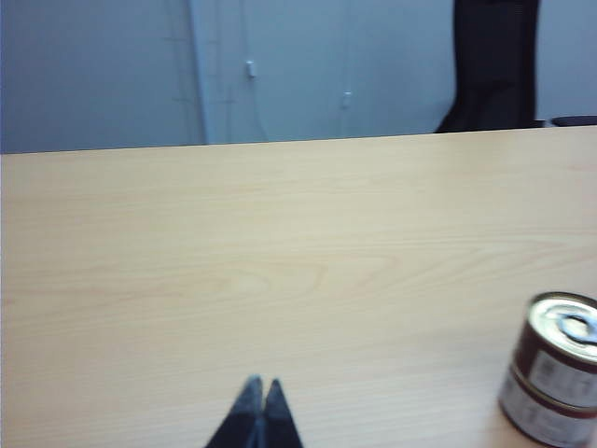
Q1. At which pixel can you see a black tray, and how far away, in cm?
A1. Not found.

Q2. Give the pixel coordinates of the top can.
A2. (558,347)

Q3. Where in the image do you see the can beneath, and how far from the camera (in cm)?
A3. (545,420), 24cm

